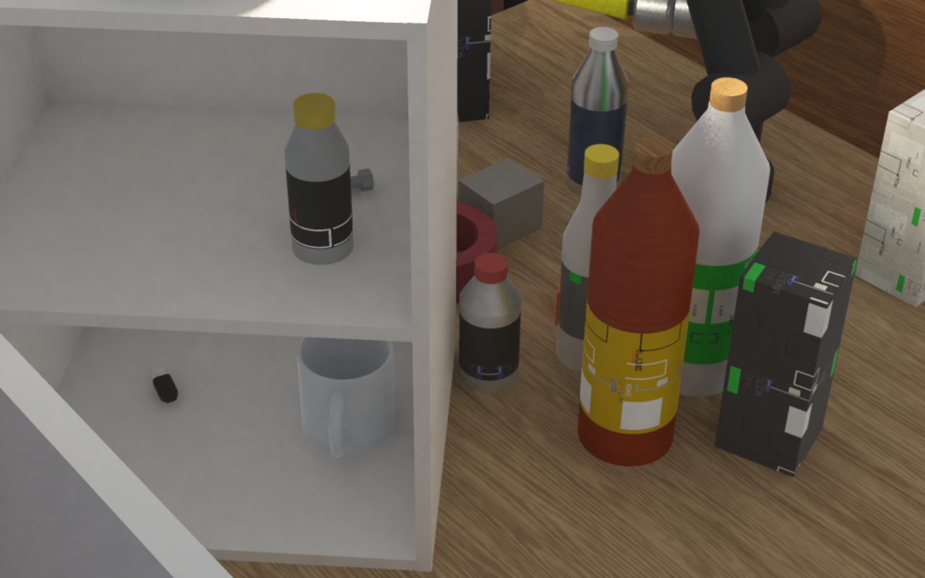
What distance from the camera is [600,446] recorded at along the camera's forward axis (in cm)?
137.2

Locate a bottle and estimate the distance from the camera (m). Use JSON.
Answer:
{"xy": [726, 222], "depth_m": 1.322}

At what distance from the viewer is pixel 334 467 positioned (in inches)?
53.25

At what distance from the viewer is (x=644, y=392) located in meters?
1.320

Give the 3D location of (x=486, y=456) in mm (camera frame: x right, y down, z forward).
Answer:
(22, 151, 1382)

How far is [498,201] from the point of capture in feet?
5.217

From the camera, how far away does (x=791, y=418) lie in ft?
4.355

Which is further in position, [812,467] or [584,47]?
[584,47]

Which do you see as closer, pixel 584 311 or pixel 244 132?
pixel 244 132

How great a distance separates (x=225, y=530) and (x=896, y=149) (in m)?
0.732

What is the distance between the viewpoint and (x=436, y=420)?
1.254 metres

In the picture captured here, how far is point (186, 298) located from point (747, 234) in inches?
19.65

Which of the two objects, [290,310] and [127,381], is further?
[127,381]

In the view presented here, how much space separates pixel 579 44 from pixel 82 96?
2.627ft

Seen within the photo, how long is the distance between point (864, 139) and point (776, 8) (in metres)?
0.349

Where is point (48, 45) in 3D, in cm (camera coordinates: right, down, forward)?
(-35.7, -21.0, 132.4)

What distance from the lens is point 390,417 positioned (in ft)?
4.506

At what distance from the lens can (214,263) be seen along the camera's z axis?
1.174 m
